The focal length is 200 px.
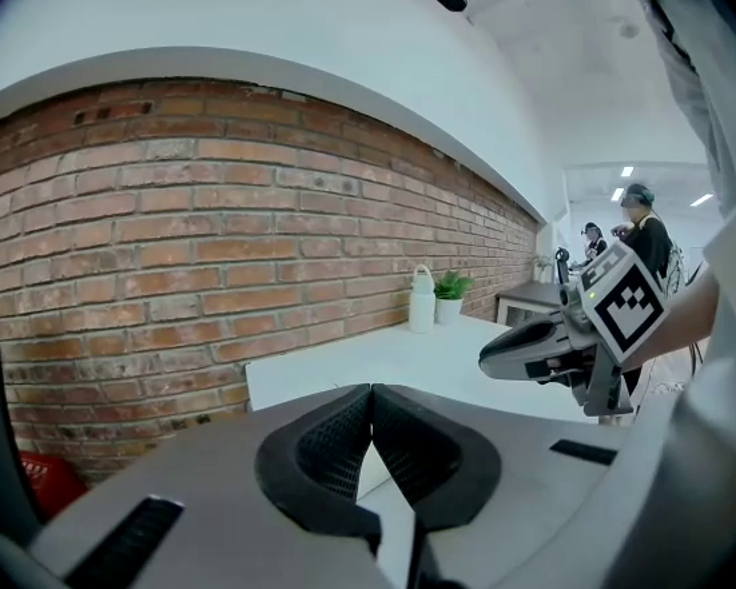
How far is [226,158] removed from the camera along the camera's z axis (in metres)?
0.350

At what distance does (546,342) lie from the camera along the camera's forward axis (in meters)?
0.159

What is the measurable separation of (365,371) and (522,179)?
5.296 ft

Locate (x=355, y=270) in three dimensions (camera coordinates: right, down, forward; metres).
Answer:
(-0.036, -0.072, 0.597)

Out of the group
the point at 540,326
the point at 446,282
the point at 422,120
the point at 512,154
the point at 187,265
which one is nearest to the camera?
the point at 540,326

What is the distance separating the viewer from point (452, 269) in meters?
0.902

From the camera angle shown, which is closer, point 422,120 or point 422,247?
point 422,120

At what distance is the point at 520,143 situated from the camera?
1046 mm

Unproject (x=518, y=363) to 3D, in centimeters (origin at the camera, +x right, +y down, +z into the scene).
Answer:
(15.2, 7.1, 17.1)

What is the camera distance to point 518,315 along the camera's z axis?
1.510 metres

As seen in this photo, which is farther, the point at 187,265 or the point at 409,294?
the point at 409,294

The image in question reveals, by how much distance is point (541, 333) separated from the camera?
194 mm

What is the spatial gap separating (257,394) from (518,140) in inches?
77.74

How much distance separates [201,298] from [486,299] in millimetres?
1412

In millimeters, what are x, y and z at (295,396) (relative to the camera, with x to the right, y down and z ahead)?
(-136, 193, 348)

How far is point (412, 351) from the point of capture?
0.530 metres

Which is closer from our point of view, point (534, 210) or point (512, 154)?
point (512, 154)

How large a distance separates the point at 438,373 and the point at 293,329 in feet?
1.233

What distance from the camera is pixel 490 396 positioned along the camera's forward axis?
33.7cm

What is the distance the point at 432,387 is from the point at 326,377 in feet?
0.725

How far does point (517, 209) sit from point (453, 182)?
112.5 centimetres

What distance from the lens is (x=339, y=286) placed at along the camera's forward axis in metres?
0.573

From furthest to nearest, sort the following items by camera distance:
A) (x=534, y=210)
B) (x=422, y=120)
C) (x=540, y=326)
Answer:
(x=534, y=210), (x=422, y=120), (x=540, y=326)
